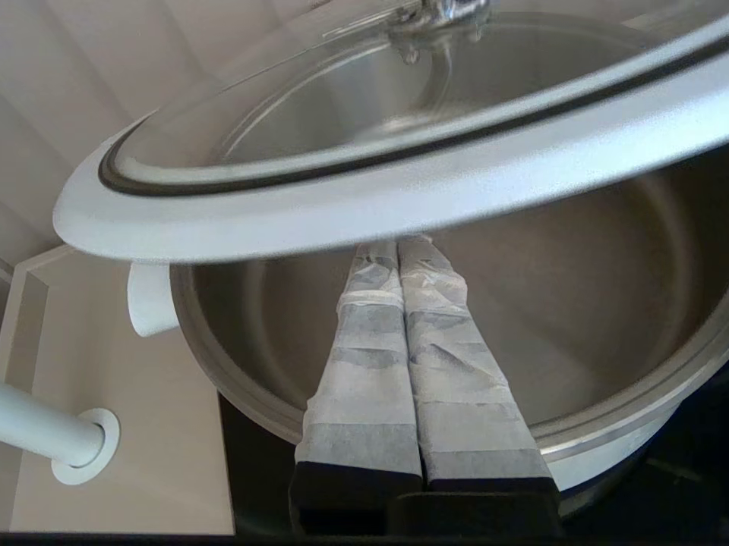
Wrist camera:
The camera is separated from pixel (373,93) by 388 mm.
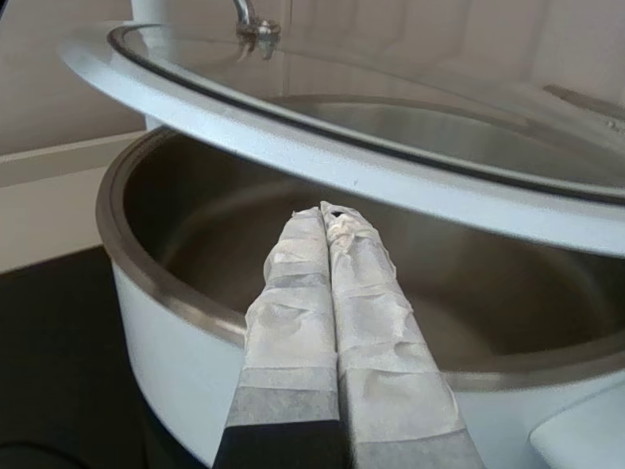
The camera is separated from pixel (495,259) by 383 mm.
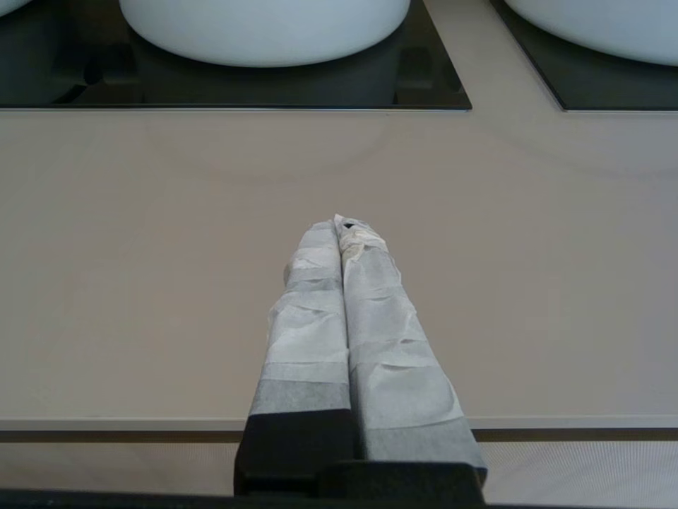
The camera is separated from pixel (166,454) by 207 mm.
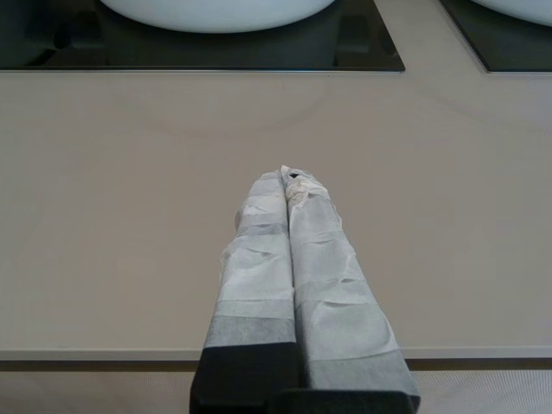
The camera is separated from pixel (544,201) by 298 mm.
